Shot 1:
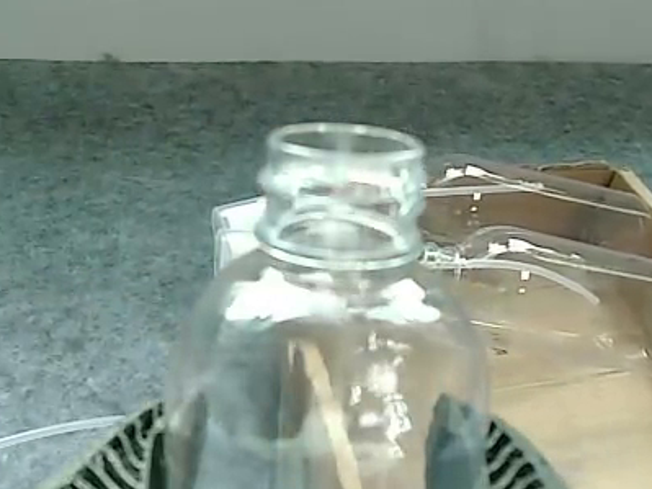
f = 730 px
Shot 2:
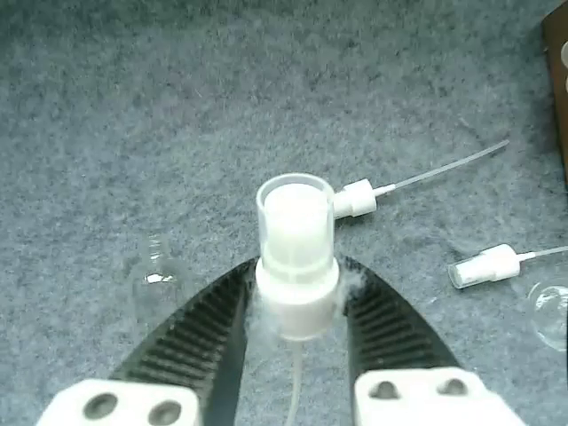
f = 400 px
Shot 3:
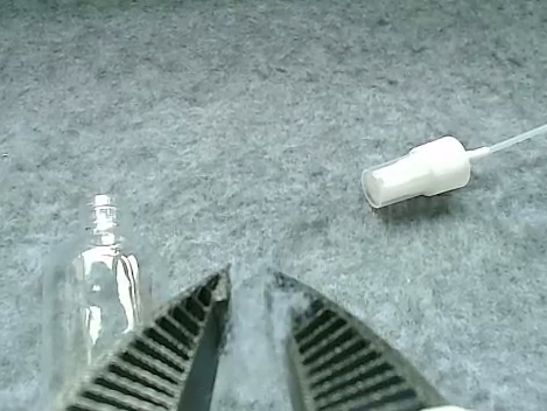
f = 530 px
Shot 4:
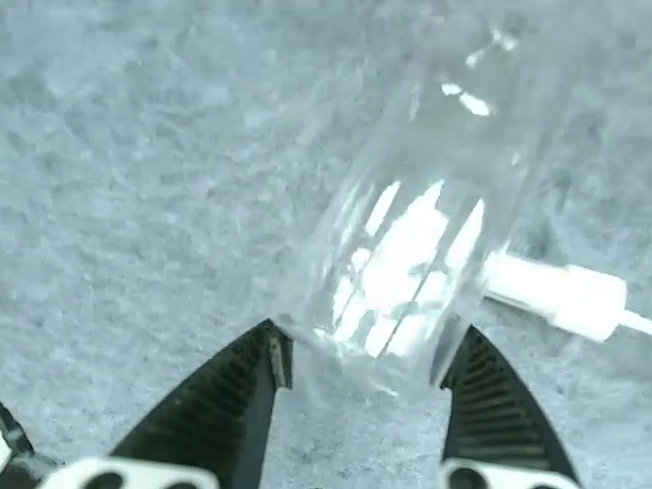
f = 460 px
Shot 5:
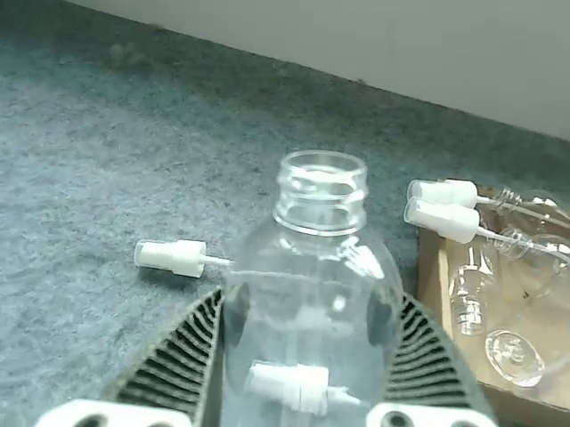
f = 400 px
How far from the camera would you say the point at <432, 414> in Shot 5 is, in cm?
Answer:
7.2 centimetres
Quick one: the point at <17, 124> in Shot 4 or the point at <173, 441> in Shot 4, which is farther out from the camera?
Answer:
The point at <17, 124> in Shot 4
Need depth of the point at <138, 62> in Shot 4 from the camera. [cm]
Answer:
14.2 centimetres
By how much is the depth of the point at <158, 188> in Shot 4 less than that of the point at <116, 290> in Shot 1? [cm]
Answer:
14.5 centimetres
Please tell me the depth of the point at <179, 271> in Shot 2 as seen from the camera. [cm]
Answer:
27.8 centimetres
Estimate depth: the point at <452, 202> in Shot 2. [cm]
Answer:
28.5 centimetres
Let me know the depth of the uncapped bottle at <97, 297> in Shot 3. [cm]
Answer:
20.1 centimetres
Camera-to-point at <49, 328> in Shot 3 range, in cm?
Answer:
19.3 centimetres
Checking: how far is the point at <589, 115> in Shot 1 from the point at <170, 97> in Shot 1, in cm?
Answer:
24.9 centimetres
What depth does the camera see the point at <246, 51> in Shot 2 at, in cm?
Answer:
27.4 centimetres
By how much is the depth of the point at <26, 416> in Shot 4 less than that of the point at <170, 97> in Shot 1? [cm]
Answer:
21.6 centimetres
